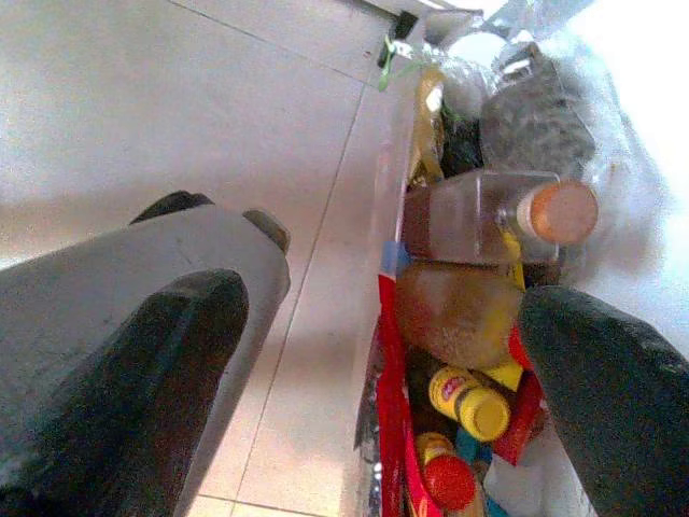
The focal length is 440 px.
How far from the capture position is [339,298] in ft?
1.98

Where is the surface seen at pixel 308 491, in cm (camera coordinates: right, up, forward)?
(-5.1, -34.6, 63.5)

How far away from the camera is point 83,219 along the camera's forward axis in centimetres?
53.5

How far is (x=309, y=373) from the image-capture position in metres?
0.61

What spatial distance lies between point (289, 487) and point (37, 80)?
0.63 m

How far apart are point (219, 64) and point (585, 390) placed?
0.59 m

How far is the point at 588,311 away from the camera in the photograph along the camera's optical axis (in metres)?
0.08

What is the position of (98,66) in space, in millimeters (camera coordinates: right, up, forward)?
(-298, 231, 523)

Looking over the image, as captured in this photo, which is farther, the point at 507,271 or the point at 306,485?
the point at 306,485

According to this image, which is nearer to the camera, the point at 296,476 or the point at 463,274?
the point at 463,274

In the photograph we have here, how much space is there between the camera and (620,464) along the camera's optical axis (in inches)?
2.74

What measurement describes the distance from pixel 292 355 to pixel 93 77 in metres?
0.43

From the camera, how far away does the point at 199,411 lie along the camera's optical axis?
0.08 meters

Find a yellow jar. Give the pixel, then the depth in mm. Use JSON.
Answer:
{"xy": [468, 402], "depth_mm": 286}

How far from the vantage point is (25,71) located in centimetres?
50.8

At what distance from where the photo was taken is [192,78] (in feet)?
1.80

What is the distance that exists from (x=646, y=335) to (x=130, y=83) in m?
0.60

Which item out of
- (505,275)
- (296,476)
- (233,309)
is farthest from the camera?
(296,476)
